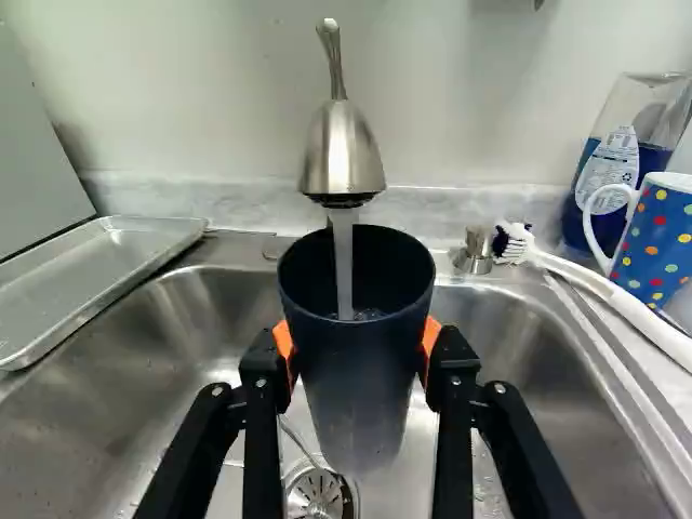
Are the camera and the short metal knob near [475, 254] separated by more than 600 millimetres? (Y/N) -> N.
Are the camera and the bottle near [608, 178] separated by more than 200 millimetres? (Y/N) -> Y.
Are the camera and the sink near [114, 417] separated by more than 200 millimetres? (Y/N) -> Y.
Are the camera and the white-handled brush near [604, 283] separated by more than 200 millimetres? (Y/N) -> Y.
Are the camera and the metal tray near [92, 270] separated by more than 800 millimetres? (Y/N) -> N.
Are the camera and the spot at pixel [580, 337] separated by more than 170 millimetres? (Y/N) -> Y.
